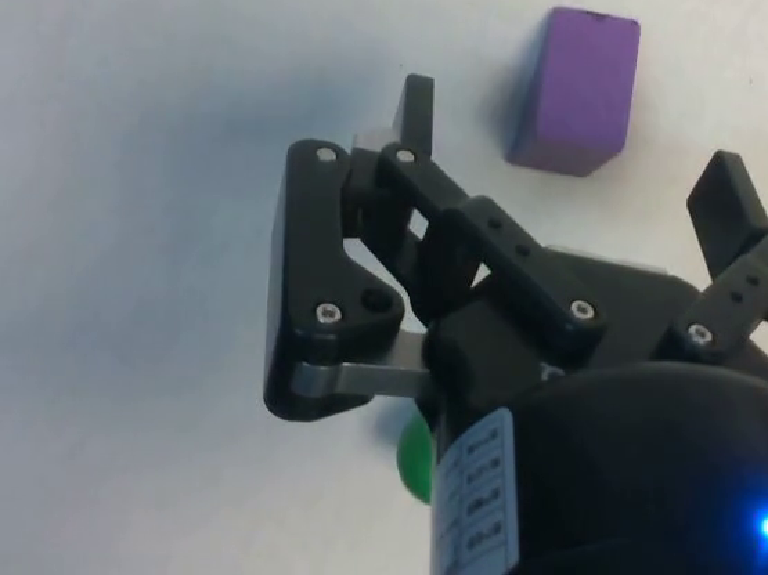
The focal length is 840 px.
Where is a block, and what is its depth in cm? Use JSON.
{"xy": [576, 115], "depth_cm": 25.8}
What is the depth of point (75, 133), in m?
0.291
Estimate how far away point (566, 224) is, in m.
0.317
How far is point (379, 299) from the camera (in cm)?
14.9
